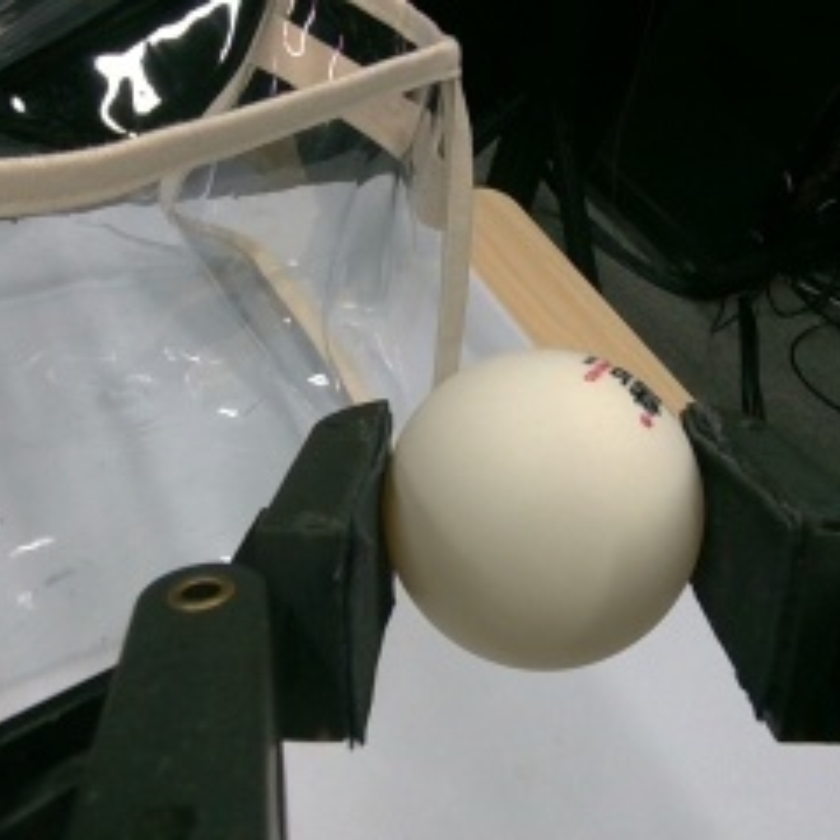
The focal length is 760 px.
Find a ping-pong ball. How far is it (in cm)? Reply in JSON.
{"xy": [544, 481], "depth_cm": 8.4}
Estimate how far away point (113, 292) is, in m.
0.406
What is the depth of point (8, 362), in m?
0.362
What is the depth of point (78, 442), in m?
0.342
